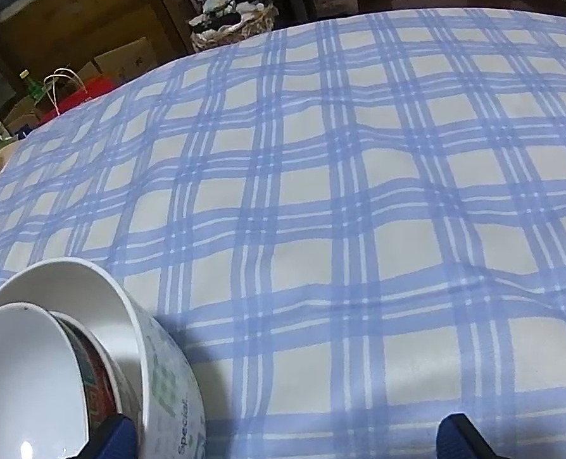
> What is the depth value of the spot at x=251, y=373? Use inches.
Around 6.3 in.
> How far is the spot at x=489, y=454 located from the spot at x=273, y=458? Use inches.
Around 3.7 in.
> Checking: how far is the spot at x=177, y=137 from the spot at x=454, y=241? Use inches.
Around 8.5 in.
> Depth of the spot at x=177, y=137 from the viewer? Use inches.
Around 11.4 in.
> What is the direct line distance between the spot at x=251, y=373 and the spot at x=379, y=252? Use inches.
Around 3.1 in.
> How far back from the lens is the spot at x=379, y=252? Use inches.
Around 6.9 in.
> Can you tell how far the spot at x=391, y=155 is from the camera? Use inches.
Around 8.5 in.
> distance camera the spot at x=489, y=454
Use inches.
Around 2.8 in.
